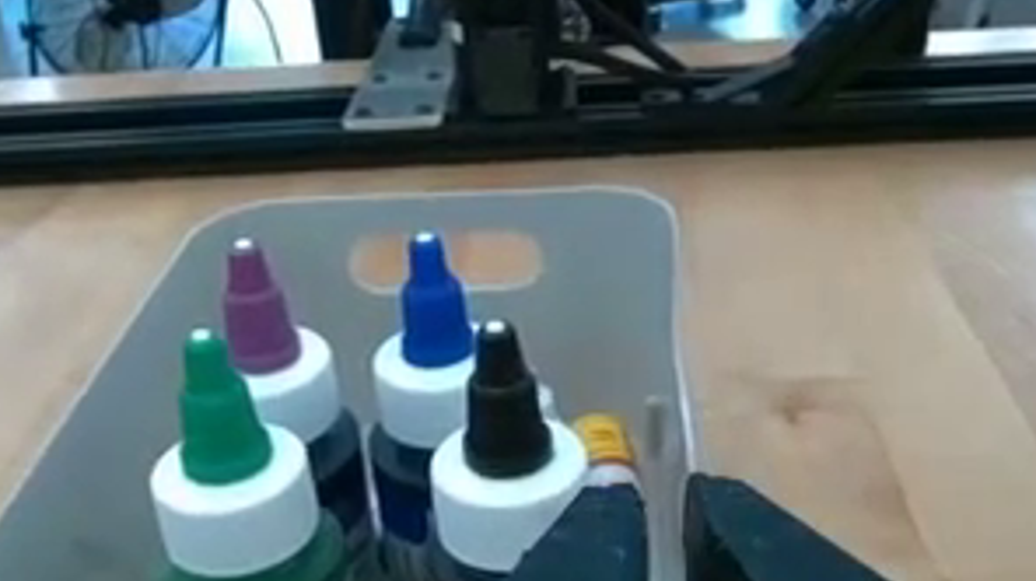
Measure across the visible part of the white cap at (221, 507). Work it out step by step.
Actual size ≈ 2.6 cm
Opposite edges: (158, 522), (312, 488)
Size in the image = √((312 - 158)² + (522 - 488)²) = 158 px
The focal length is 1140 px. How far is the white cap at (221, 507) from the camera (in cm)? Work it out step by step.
Depth = focal length × actual size / size in the image = 1140 × 2.6 / 158 = 18.8 cm
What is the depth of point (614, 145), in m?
0.553
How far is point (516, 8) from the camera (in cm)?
54.6
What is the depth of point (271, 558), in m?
0.194
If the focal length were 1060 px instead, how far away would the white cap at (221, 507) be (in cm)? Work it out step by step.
Depth = focal length × actual size / size in the image = 1060 × 2.6 / 158 = 17.4 cm
